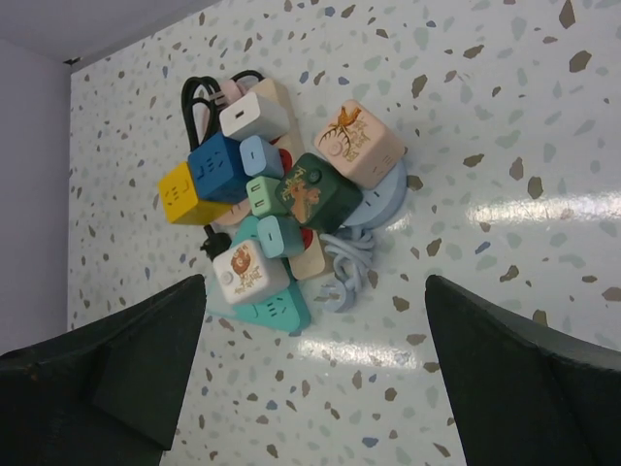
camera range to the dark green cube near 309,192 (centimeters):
35.6
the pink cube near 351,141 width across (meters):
0.073
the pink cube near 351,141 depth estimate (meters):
0.339
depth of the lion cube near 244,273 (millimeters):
398
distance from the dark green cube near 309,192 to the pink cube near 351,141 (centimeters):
6.1
